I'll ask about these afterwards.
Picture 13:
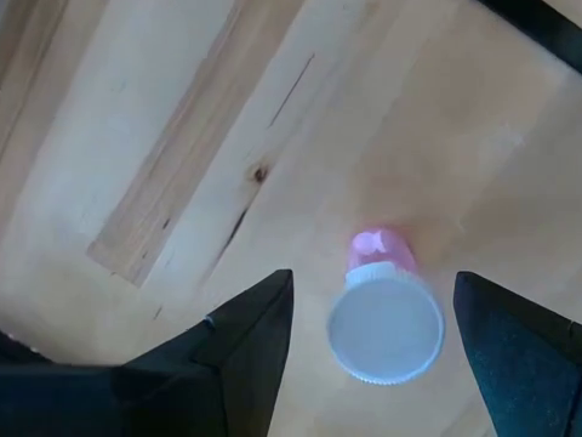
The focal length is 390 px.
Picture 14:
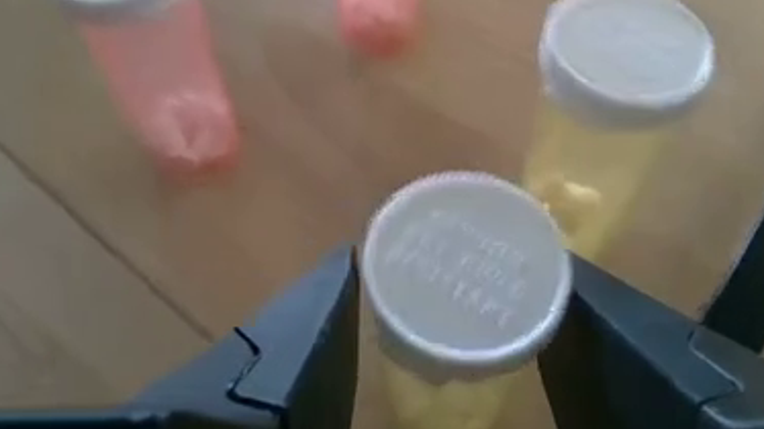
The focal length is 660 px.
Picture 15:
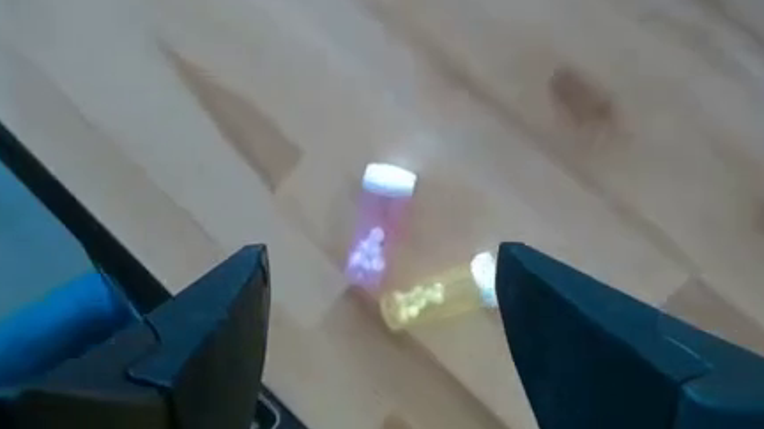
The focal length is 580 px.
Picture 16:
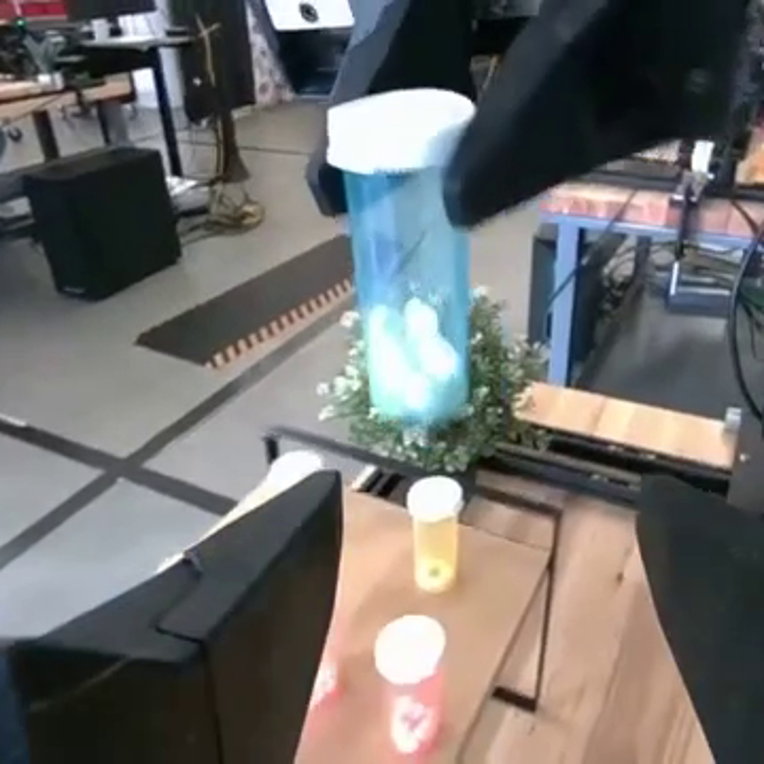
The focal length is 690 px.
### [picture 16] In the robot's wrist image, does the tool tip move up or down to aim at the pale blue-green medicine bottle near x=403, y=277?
up

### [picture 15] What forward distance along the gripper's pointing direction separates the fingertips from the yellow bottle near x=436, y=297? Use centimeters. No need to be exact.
18cm

